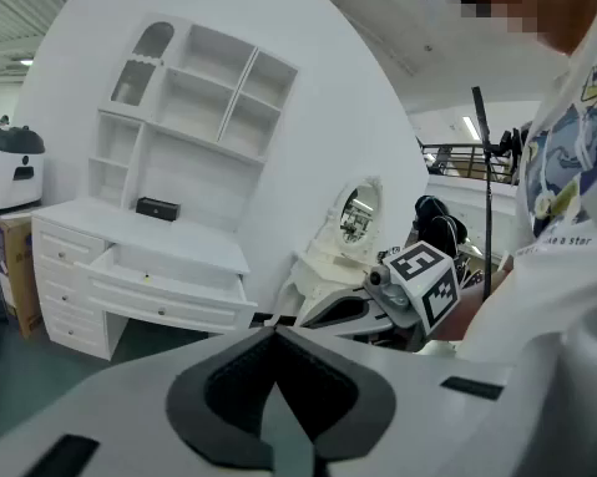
Operator: farther from camera: the spot at pixel (318,152) or the spot at pixel (198,228)? Format: JSON
Robot: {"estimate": "spot at pixel (318,152)"}
Operator: Tell me how far it is between the spot at pixel (210,65) and the spot at pixel (318,152). Answer in inches. Round it. Format: JSON
Robot: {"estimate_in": 37}
Operator: What's the depth of the spot at pixel (284,97) in this frame? Answer in inches. Round it. Format: JSON
Robot: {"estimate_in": 37}
Operator: Find how much deeper the spot at pixel (148,115) is than the spot at pixel (384,295) in this image. Answer in inches. Round it. Format: JSON
Robot: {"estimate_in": 17}
Operator: Tell me the distance between the camera and the spot at pixel (210,65). Answer in inches. Round it. Format: JSON
Robot: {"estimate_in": 33}
Operator: distance the spot at pixel (148,115) and the spot at pixel (284,97)
Answer in inches. Round it. Format: JSON
Robot: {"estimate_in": 30}
Operator: What is the true 3D distance from the spot at pixel (384,295) to the spot at pixel (198,228)? Answer in inches. Round it. Format: JSON
Robot: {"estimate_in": 42}
